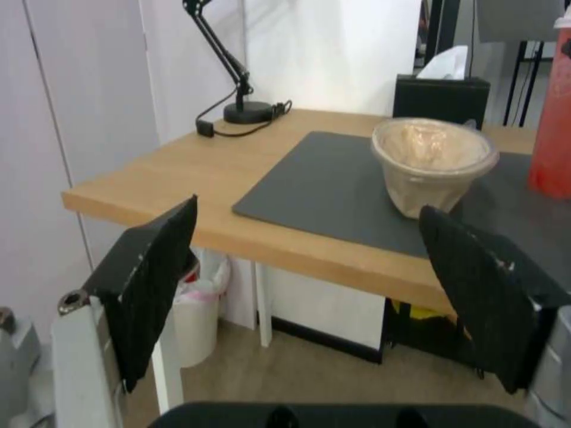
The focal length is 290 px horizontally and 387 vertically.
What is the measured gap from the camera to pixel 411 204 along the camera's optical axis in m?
0.348

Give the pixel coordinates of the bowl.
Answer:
[435,160]

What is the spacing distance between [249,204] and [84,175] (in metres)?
0.749

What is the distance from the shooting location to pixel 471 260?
0.317 ft

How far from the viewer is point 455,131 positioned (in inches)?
16.89

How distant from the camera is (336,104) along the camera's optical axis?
0.895 meters

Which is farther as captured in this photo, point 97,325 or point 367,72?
point 367,72

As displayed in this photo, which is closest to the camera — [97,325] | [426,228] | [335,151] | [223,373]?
[97,325]

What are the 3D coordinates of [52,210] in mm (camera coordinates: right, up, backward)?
(-651, 11, -799)

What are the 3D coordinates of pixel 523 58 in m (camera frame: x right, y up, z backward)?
(1.797, 0.889, -2.167)

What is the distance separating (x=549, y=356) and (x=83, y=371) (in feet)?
0.367

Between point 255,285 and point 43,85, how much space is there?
0.860m

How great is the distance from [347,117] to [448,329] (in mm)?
850

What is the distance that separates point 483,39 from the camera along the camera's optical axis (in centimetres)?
179.4

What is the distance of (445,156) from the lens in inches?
16.63

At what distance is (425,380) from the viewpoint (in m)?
1.126

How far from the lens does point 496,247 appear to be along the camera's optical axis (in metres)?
0.092
